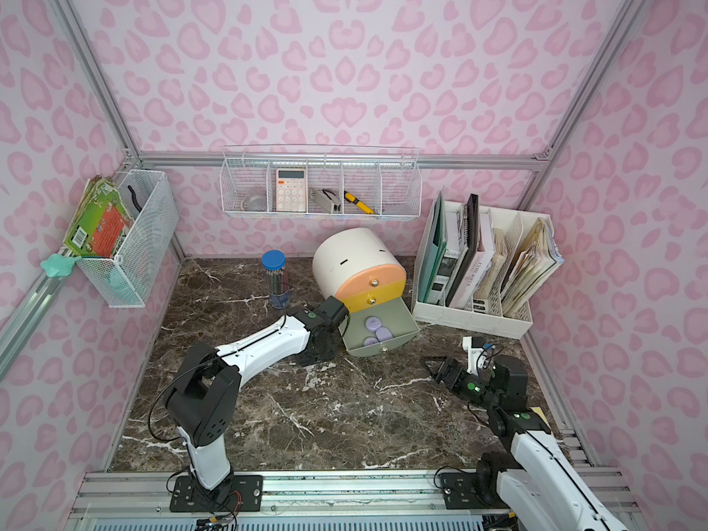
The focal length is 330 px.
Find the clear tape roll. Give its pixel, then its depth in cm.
(258, 203), 99.6 cm
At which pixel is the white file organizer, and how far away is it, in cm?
(469, 268), 85.5 cm
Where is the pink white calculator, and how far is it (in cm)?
(291, 185), 96.5 cm
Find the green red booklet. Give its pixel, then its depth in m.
(100, 220), 0.740 m
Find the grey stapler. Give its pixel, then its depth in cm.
(321, 196), 103.4 cm
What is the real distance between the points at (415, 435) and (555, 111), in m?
0.928
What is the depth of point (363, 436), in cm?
83.2
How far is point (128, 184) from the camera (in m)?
0.891
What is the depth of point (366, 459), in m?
0.799
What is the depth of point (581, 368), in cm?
89.0
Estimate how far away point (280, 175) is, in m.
0.965
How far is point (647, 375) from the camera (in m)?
0.715
